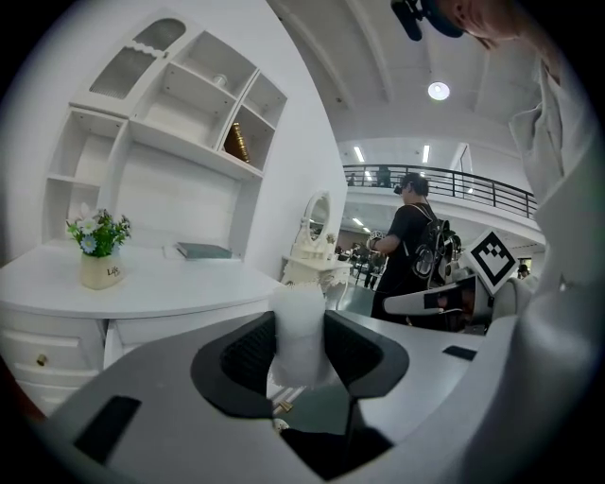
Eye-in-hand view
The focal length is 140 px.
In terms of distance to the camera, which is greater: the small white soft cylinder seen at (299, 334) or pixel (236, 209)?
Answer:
pixel (236, 209)
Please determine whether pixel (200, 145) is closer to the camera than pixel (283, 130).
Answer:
yes
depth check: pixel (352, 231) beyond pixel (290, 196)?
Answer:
yes
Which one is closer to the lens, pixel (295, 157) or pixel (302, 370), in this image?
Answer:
pixel (302, 370)
